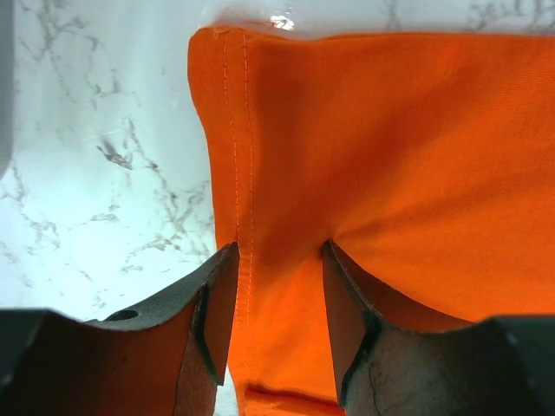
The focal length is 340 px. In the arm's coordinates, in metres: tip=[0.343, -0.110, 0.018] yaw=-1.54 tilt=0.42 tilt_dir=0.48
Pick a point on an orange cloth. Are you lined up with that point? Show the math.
Orange cloth: pixel (400, 146)
Where the gripper would land: (279, 248)
Error right in the image ≈ 0.045 m
Error up in the image ≈ 0.050 m
Image right, in the arm's axes = (cos(yaw), sin(yaw)) = (cos(-1.54), sin(-1.54)) = (0.031, -1.000)
Image up, in the arm's axes = (-sin(yaw), cos(yaw)) = (1.000, 0.031)
Move = error right · image right + error up · image up = 0.045 · (0.031, -1.000) + 0.050 · (1.000, 0.031) = (0.051, -0.043) m
New position = tip + move = (0.343, -0.110) + (0.051, -0.043) = (0.394, -0.153) m
Distance to move = √(0.051² + (-0.043)²) = 0.067 m
Lined up (within 0.02 m)? 0.067 ≥ 0.02, so no
